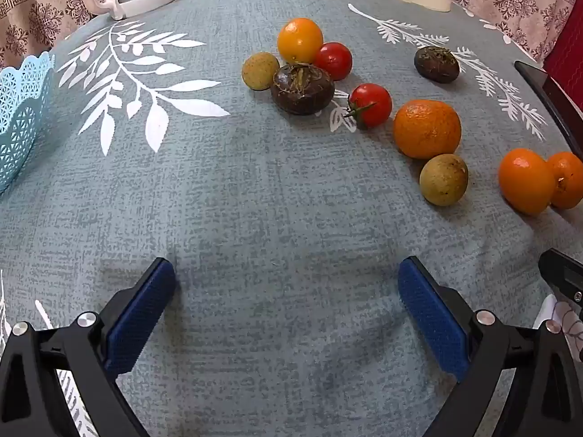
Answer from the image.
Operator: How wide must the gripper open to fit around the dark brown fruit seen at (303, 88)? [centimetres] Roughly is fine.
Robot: I'd estimate 4 cm.
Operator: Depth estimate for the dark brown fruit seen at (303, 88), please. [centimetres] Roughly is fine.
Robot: About 16 cm from the camera.
